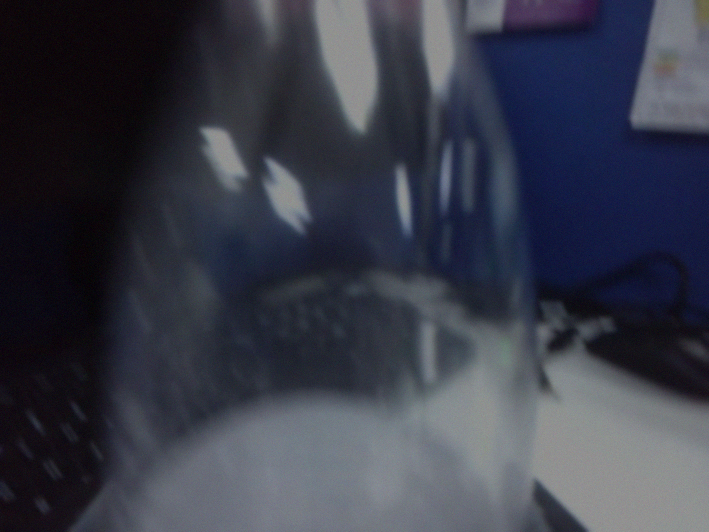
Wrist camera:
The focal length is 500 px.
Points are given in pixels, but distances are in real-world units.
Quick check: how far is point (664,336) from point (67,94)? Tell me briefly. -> The distance from point (664,336) to point (67,94) is 17.1 inches.
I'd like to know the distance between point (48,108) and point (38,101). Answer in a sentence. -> The actual distance between point (48,108) and point (38,101) is close to 0.2 inches.
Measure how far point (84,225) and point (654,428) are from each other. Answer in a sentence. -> The segment joining point (84,225) and point (654,428) has a length of 15.8 inches.
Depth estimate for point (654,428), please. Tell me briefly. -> The camera sees point (654,428) at a depth of 13.4 inches.
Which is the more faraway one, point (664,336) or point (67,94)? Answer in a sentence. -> Between point (664,336) and point (67,94), the greater distance from the camera belongs to point (664,336).
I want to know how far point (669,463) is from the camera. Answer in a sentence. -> From the viewpoint of this photo, point (669,463) is 12.0 inches away.
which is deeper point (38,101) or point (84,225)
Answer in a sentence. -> Seen from the camera, of point (38,101) and point (84,225) the further one is point (84,225).
